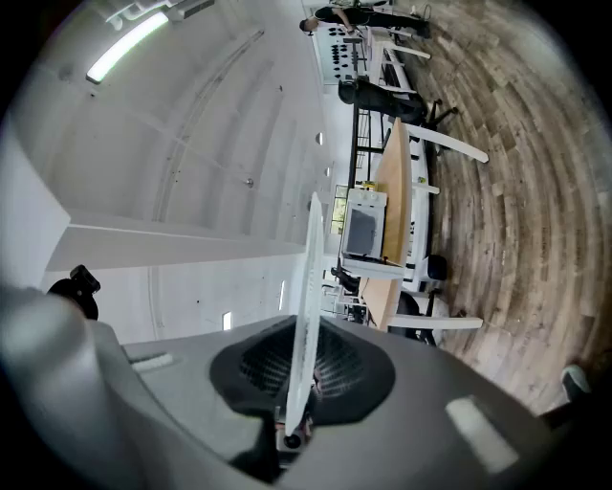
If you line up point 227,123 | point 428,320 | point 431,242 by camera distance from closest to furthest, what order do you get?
point 428,320 < point 431,242 < point 227,123

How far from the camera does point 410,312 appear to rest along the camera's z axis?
0.801 metres

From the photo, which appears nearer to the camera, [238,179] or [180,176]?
[180,176]

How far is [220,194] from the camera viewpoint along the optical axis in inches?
98.33

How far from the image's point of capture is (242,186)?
2985mm

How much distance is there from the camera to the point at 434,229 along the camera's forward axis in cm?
124.4

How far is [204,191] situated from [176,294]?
79.31 inches

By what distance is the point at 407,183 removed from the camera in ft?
2.016

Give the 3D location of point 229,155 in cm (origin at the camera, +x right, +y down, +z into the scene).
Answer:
(-154.5, -180.6, 246.3)

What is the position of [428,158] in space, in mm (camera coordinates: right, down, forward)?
(1517, -1061, 1299)

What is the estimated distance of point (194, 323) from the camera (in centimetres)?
245.7

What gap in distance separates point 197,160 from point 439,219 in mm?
3468

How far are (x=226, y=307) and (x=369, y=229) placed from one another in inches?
155.97

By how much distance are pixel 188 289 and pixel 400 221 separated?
11.543ft

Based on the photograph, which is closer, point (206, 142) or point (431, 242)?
point (431, 242)

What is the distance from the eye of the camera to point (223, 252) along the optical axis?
4.877 feet

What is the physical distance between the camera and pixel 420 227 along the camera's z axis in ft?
4.851
